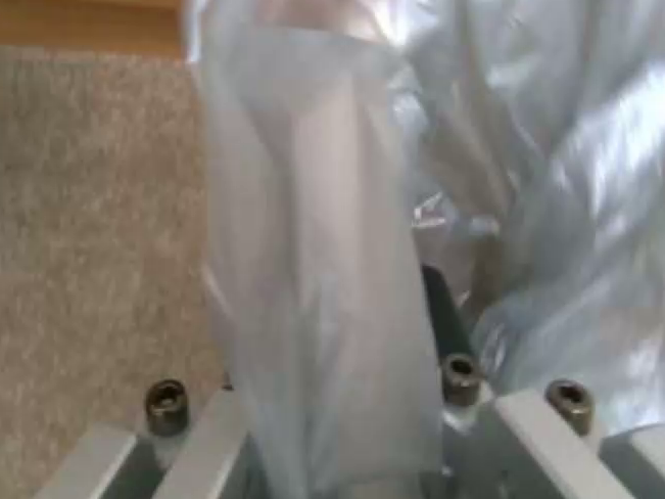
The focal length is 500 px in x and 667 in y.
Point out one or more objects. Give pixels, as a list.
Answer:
- bag [320,270]

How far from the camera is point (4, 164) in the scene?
1.111 ft

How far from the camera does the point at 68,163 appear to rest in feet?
1.152

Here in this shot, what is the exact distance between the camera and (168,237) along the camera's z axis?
359mm

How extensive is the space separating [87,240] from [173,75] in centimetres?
12.0

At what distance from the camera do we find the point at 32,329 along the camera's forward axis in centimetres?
31.7

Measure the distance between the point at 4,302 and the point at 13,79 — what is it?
0.130 m

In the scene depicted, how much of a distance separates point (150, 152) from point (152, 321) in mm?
99

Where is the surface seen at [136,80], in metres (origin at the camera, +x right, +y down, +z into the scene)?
(-0.154, -0.100, 0.378)

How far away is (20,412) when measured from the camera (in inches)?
11.85

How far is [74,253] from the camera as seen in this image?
338 millimetres

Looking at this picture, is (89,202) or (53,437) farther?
(89,202)

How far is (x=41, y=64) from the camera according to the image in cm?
36.1

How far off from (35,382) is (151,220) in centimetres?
11.3

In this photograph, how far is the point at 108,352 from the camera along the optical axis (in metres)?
0.327

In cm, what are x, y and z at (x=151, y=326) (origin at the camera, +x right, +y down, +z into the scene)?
(-12.7, 4.1, 33.9)
